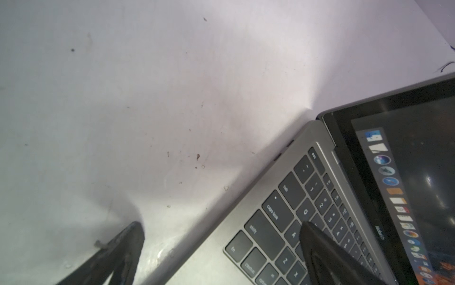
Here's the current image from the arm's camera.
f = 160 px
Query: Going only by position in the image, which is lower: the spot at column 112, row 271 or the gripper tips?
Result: The spot at column 112, row 271 is lower in the image.
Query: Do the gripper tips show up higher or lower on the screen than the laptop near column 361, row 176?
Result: The gripper tips are lower in the picture.
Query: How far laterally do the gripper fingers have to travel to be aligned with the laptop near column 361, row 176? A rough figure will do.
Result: Approximately 5 in to the right.
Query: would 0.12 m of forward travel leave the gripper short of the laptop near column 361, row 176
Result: no
